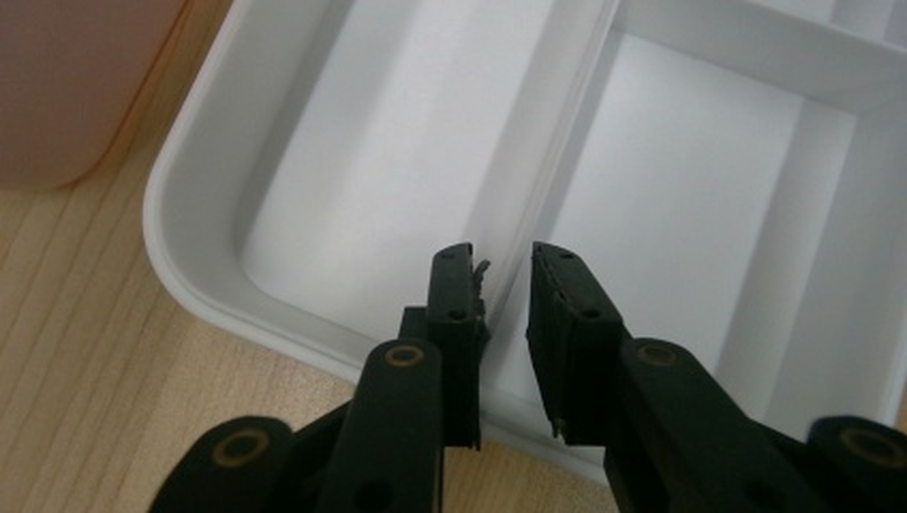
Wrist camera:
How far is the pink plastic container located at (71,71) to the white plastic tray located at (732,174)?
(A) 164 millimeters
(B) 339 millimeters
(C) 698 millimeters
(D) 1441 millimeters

(A) 164 millimeters

